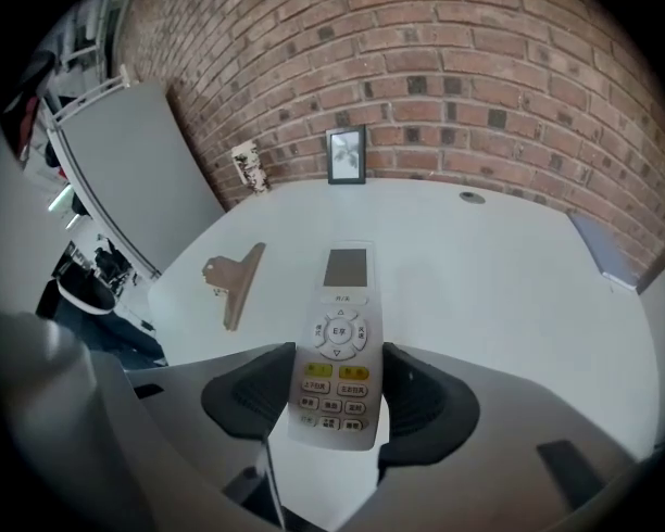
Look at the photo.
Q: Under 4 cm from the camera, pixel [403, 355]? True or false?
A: False.
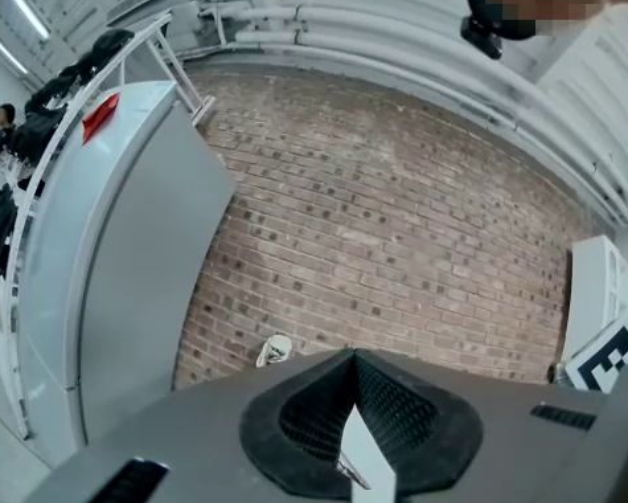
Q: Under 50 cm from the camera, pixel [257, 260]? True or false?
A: False.
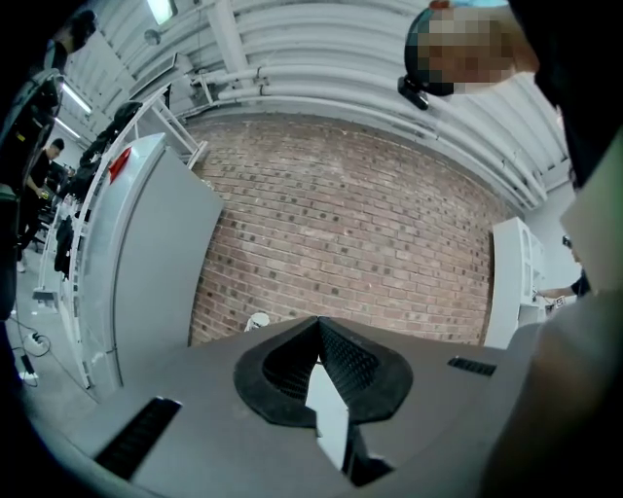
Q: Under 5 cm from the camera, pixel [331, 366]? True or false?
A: False.
